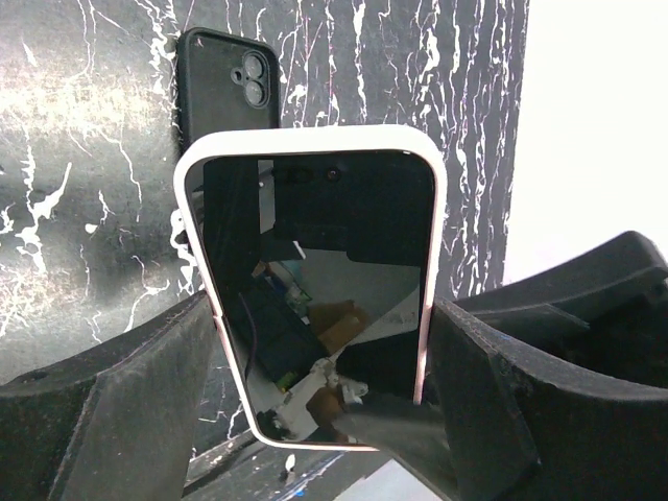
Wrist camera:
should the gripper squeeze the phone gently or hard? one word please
gently
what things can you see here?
a phone with a pale edge, a black phone case, a dark streaked surface and black gripper fingers
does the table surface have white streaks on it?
yes, it does
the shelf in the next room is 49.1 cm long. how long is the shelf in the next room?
the shelf in the next room is 49.1 cm long.
Range to the pale pink case located at (433, 262)?
12.4 cm
In three-dimensional space, how far apart are point (437, 182) and the phone located at (314, 283)?
5.4 cm
In this photo, does the phone located at (314, 283) lie less than 8.5 cm from the point the shot was taken from? Yes or no?
no
